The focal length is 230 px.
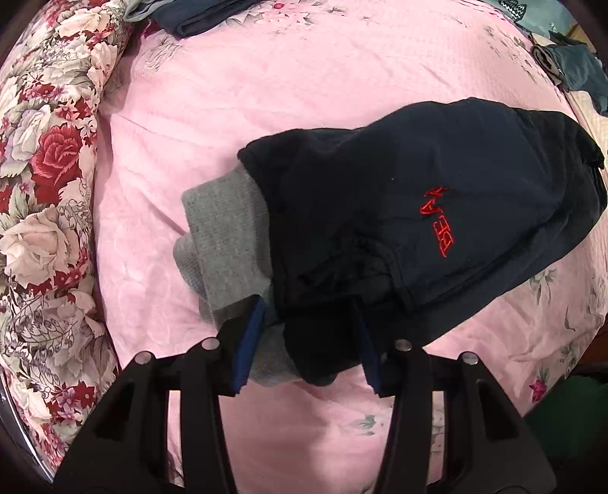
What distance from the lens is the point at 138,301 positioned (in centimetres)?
14.6

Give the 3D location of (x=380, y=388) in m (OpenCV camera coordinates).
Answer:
(0.024, 0.046, 0.060)

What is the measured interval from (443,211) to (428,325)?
0.225 feet

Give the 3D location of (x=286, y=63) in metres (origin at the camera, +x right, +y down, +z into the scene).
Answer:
(-0.016, -0.171, 0.175)

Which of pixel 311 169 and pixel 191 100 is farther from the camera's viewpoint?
pixel 191 100

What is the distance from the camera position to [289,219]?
11.9 centimetres

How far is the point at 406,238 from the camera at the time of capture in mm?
122

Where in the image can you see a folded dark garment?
[198, 19]

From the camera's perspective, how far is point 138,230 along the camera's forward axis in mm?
154

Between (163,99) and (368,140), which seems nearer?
(368,140)

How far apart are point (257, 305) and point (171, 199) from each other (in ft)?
0.37

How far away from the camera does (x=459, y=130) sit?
0.386 ft

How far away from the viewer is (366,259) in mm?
123

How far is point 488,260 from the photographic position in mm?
125

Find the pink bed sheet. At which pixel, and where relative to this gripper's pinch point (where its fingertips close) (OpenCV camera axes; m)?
[265, 95], offset (-0.031, -0.160, 0.038)

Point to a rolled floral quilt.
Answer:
(45, 171)

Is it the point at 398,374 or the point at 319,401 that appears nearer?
the point at 398,374

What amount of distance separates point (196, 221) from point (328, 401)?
139 millimetres

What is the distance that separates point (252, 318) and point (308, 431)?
0.361 ft

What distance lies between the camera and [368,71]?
0.17 meters
